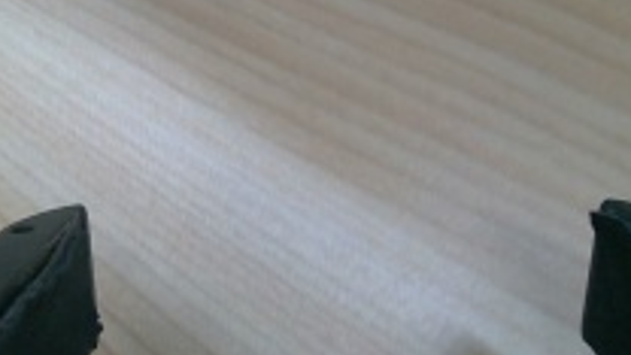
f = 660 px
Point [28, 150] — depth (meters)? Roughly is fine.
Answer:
0.13
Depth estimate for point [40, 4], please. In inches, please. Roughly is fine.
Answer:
6
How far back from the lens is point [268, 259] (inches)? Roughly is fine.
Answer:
5
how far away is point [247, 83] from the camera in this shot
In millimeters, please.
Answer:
141
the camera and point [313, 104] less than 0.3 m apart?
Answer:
Yes.
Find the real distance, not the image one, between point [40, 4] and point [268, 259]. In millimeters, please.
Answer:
77
